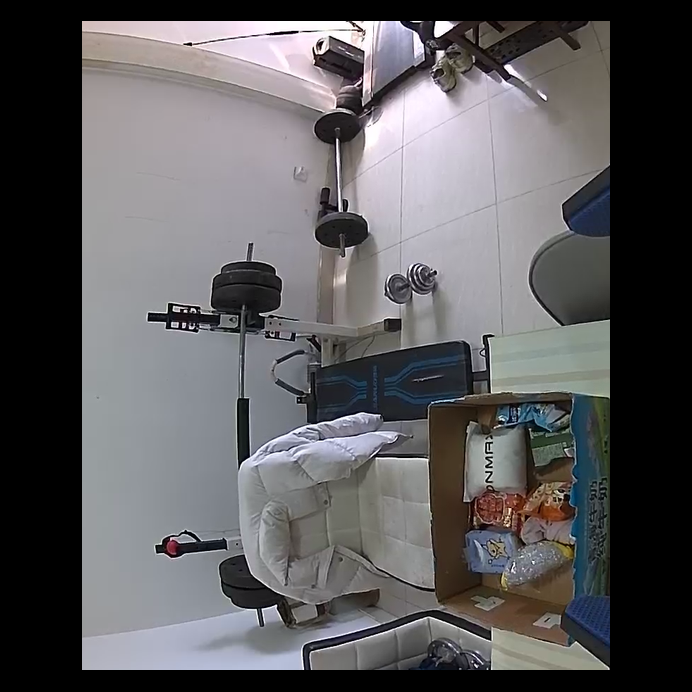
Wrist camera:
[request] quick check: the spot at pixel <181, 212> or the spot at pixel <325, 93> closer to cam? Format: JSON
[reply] {"estimate": "spot at pixel <181, 212>"}
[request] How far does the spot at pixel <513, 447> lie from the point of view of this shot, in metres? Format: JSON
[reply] {"estimate_m": 0.59}
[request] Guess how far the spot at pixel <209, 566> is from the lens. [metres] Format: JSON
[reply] {"estimate_m": 1.87}
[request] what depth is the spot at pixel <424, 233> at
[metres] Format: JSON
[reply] {"estimate_m": 1.85}
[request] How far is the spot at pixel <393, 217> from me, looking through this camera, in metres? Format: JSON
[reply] {"estimate_m": 2.06}
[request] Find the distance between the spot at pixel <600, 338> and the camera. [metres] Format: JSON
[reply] {"estimate_m": 0.54}
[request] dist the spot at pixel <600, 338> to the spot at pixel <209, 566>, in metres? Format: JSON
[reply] {"estimate_m": 2.00}
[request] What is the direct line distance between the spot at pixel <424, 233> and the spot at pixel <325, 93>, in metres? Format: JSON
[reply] {"estimate_m": 1.30}
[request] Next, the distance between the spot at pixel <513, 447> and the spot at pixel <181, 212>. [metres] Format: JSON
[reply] {"estimate_m": 1.96}
